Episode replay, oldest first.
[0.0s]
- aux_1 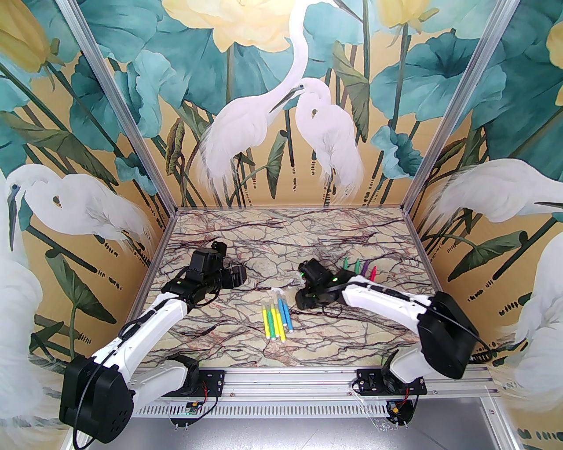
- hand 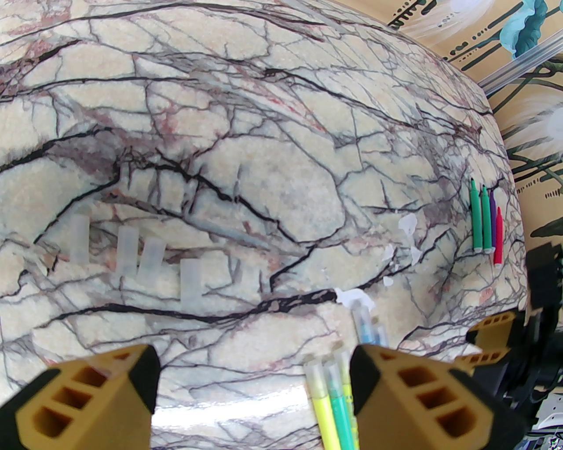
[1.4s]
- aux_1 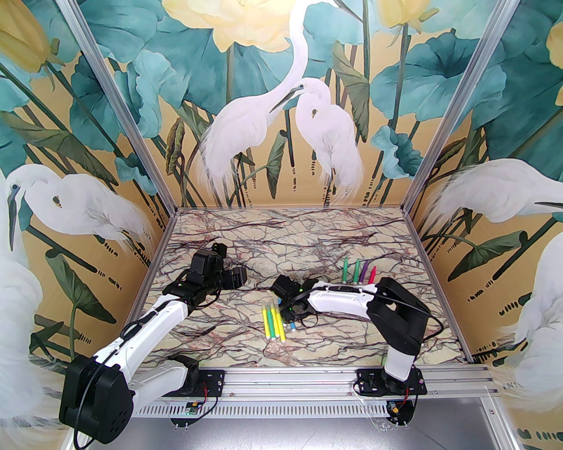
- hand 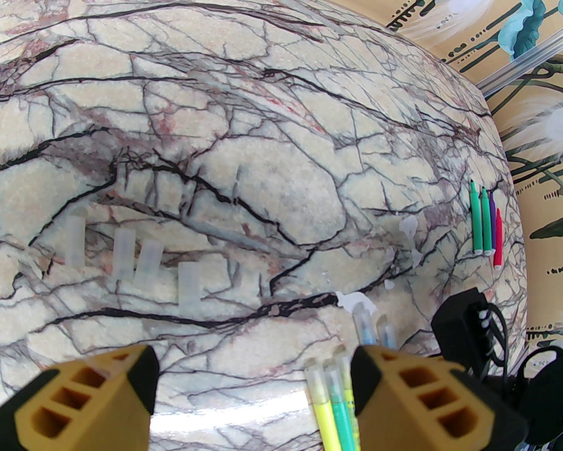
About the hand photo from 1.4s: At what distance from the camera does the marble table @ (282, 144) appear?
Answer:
~26 centimeters
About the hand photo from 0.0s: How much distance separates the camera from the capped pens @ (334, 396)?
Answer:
~21 centimeters
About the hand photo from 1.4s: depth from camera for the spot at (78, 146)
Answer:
~20 centimeters
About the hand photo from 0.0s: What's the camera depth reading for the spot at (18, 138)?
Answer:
~18 centimeters
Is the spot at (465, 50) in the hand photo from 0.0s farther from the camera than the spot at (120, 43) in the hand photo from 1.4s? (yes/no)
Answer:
Yes
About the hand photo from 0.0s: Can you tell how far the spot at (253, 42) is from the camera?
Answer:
~28 centimeters
